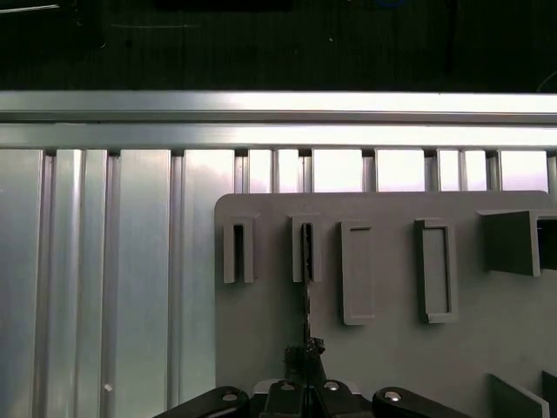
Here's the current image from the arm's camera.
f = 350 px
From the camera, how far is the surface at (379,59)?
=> Roughly 106 cm.
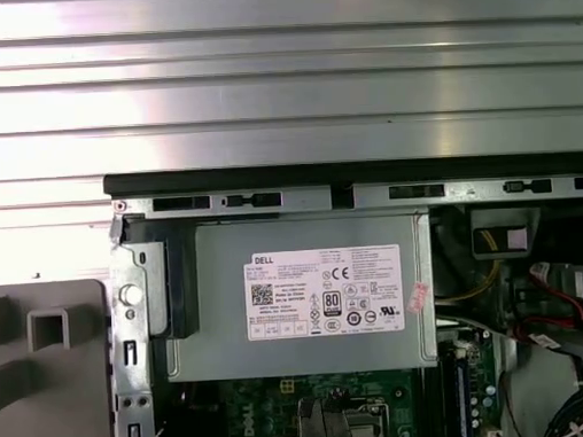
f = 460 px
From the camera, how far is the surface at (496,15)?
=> Roughly 40 cm.
